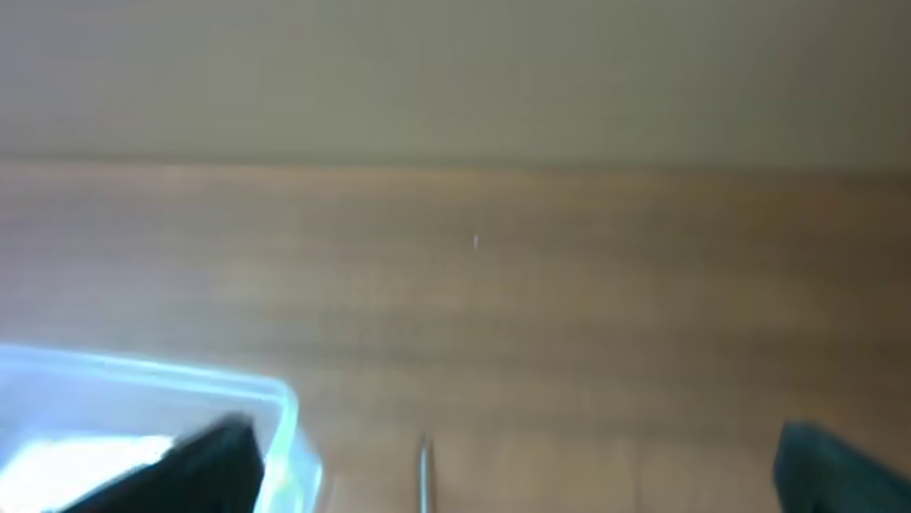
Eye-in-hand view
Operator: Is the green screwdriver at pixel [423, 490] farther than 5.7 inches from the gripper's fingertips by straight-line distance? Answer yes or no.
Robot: yes
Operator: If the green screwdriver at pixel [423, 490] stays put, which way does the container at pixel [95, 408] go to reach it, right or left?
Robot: right
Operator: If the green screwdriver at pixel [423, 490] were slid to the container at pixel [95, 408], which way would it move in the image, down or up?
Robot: up
